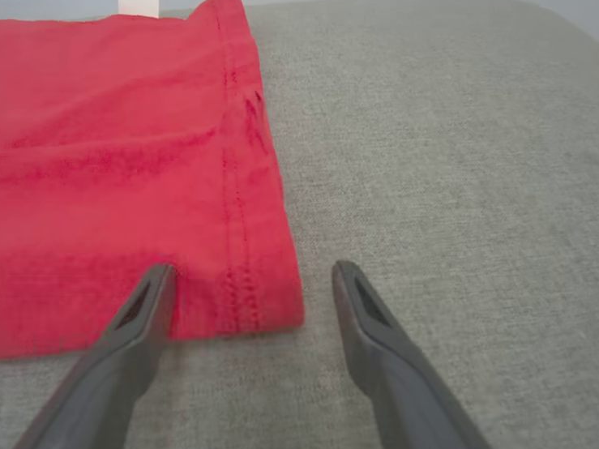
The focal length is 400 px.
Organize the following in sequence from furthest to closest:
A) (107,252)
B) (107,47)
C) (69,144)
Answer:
(107,47) → (69,144) → (107,252)

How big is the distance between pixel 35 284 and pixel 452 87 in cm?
20.5

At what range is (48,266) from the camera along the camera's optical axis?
0.11 metres

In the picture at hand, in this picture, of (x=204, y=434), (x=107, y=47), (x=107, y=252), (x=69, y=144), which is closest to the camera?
(x=204, y=434)

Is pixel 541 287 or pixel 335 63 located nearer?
pixel 541 287

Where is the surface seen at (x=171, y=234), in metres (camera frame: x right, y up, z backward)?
(-0.040, -0.003, -0.122)

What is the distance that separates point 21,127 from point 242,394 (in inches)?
5.68

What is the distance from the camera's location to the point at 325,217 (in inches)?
5.55

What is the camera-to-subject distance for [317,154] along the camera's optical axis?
0.533 feet

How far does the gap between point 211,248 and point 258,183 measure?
0.098 ft

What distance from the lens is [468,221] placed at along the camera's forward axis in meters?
0.15

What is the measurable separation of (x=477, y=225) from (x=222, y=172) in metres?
0.09

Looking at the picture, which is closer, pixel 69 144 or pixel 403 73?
pixel 69 144

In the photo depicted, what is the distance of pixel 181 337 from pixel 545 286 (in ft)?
0.38

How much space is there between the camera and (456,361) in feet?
0.37

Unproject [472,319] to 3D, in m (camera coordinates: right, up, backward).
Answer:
(0.051, -0.028, -0.122)

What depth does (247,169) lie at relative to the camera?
13.9 centimetres

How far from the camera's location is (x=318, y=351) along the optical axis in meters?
0.11

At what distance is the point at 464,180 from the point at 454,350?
0.07 meters

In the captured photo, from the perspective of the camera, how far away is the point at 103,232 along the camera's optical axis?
12.1 cm

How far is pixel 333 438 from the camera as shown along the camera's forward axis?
0.10m

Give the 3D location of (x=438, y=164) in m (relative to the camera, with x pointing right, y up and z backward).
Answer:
(0.056, 0.024, -0.167)

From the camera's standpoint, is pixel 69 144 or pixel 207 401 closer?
pixel 207 401
